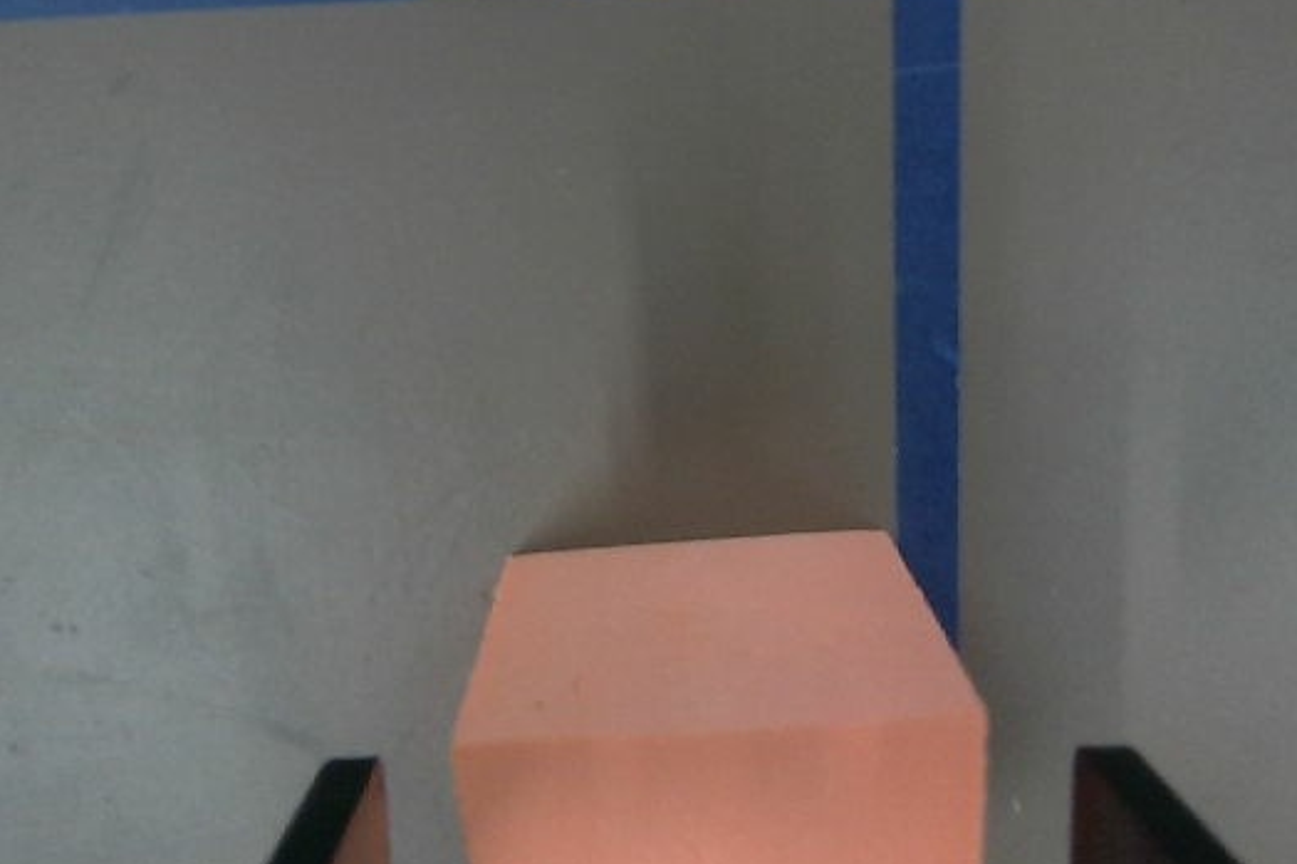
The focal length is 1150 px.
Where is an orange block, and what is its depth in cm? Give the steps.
Pixel: (721, 736)
Endpoints: (454, 745), (983, 745)
Size in the image = 983 - 454 = 529 px
Actual size ≈ 6.1 cm
Depth = focal length · actual size / size in the image = 1150 · 6.1 / 529 = 13.3 cm
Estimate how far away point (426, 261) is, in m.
0.179
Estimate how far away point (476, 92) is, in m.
0.173
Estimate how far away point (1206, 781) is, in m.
0.195
